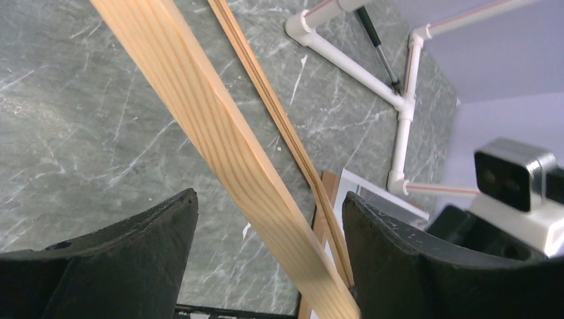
- Depth reading at the surface at (302, 232) (cm)? Round it. Return JSON.
- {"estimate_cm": 14}
- What's the camera depth reading for the surface at (467, 83) (cm)? Round it. Return JSON.
- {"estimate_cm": 85}
- How far back from the lens is the surface at (176, 20) (cm)? Round it. Return JSON.
- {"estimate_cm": 11}
